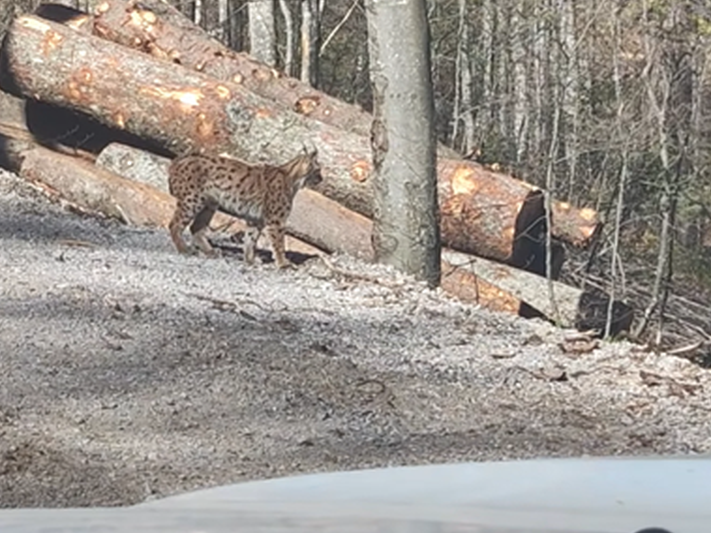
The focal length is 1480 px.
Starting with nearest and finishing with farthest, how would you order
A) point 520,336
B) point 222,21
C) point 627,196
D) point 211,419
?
1. point 211,419
2. point 520,336
3. point 627,196
4. point 222,21

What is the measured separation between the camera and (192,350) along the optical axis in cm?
914

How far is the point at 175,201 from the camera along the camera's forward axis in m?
13.4

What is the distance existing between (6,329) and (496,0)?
21319mm

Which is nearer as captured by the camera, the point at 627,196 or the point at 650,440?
the point at 650,440

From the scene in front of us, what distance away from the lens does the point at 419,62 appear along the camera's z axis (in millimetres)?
11586

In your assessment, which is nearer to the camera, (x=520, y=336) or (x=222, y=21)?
(x=520, y=336)

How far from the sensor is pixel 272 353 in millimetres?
9293

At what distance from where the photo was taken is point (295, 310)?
10627 mm

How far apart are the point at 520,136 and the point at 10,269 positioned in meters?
11.8

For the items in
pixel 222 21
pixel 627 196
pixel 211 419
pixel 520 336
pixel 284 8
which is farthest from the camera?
pixel 222 21

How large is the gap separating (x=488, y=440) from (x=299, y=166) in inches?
194

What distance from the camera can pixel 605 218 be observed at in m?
13.1

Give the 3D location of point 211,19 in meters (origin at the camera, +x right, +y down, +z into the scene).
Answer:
(-3.35, -5.72, 34.09)

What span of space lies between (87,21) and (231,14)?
13596mm

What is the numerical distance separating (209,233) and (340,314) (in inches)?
143

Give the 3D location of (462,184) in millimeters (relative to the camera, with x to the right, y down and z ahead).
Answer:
(925, -708, 12875)

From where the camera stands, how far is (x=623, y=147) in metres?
11.7

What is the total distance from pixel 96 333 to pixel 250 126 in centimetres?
483

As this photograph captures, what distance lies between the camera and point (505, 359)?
10.0 metres

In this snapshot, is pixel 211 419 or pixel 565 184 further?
pixel 565 184

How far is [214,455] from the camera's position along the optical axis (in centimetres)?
749

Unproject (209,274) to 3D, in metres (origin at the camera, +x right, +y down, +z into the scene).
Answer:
(-1.14, 0.07, 11.44)
